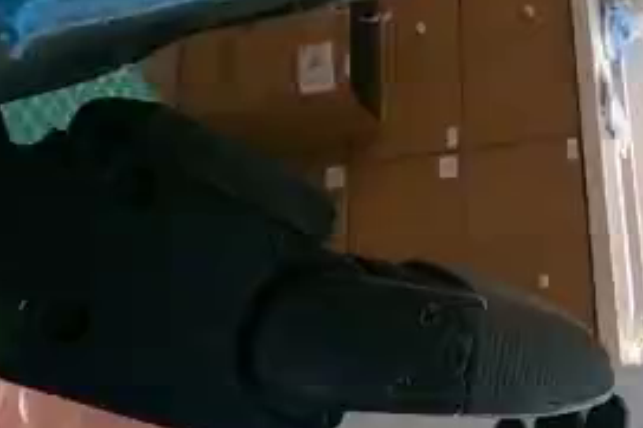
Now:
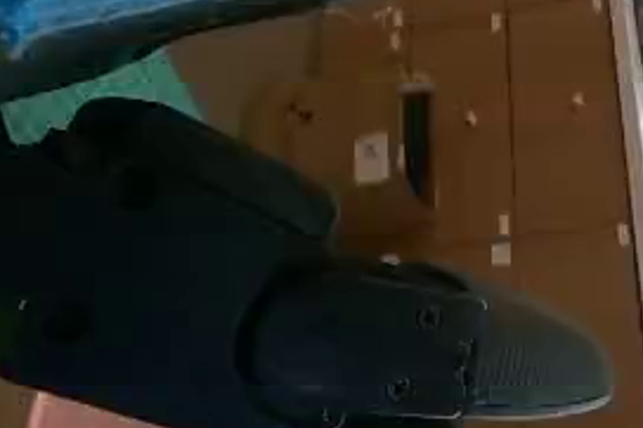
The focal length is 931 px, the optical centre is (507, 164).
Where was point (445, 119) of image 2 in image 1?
[393, 27]
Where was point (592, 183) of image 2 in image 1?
[541, 95]
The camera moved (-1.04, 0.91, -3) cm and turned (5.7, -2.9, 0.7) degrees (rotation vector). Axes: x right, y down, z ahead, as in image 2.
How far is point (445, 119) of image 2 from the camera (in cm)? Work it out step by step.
Match in image 1: (393, 27)
Lens distortion: small
Corrected for the turn = (393, 27) rotated by (-5.7, 2.9, -0.7) degrees = (440, 122)
Disparity in x = 440 - 445 = -5 px, too small to triangulate
Depth ≈ 221.0 cm
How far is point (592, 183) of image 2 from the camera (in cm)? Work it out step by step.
Match in image 1: (541, 95)
Lens distortion: small
Corrected for the turn = (541, 95) rotated by (-5.7, 2.9, -0.7) degrees = (588, 187)
Disparity in x = 588 - 592 = -4 px, too small to triangulate
Depth ≈ 204.7 cm
